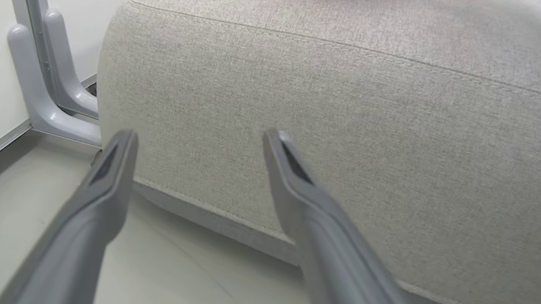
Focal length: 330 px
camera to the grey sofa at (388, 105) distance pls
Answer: 274 millimeters
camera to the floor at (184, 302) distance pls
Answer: 425 millimeters
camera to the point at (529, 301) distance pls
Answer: 329 millimeters
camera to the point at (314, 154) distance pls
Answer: 305 millimeters
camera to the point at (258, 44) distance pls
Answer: 285 millimeters
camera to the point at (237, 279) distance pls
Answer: 463 millimeters
